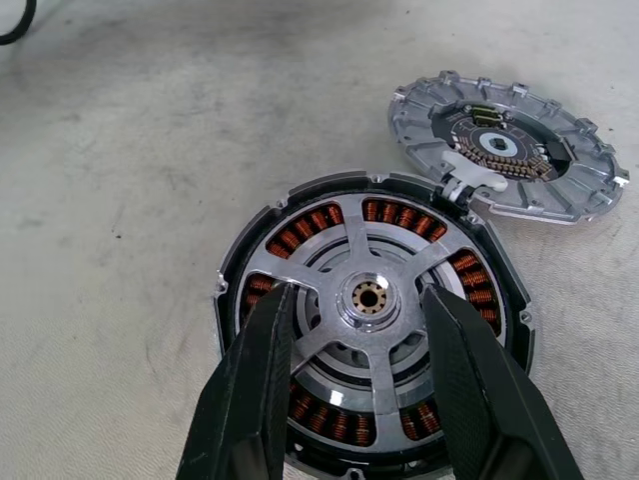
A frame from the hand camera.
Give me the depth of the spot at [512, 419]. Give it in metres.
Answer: 0.060
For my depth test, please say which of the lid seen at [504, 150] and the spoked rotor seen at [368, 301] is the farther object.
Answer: lid
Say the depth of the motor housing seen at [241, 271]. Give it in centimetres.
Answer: 11.1
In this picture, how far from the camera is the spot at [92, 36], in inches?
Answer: 9.1
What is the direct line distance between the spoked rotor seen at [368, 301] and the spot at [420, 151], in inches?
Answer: 2.4
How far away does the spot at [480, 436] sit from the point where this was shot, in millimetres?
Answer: 64
